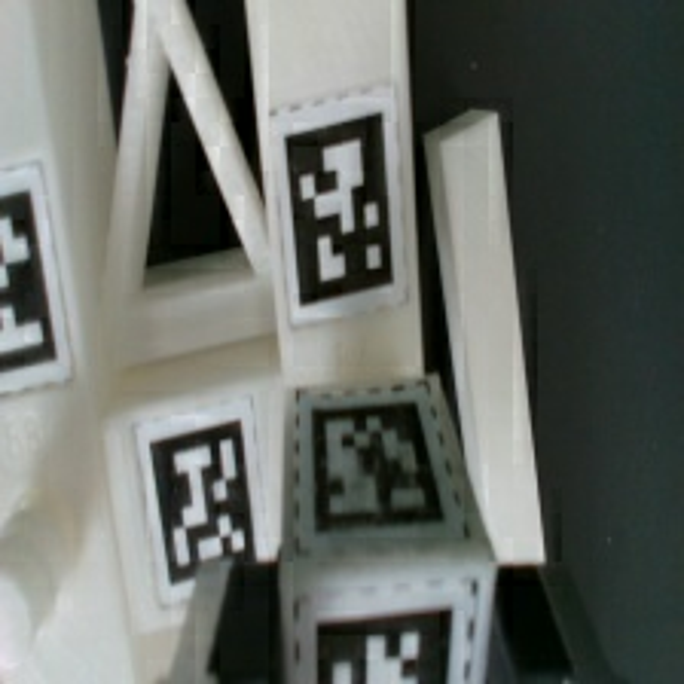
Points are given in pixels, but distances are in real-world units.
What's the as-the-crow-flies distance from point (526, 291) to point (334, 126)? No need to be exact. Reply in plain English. Close to 14 centimeters.
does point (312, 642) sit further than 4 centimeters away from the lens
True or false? true
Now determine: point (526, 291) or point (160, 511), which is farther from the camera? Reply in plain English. Point (526, 291) is further.
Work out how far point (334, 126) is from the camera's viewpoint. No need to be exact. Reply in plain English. Roughly 10 centimeters.
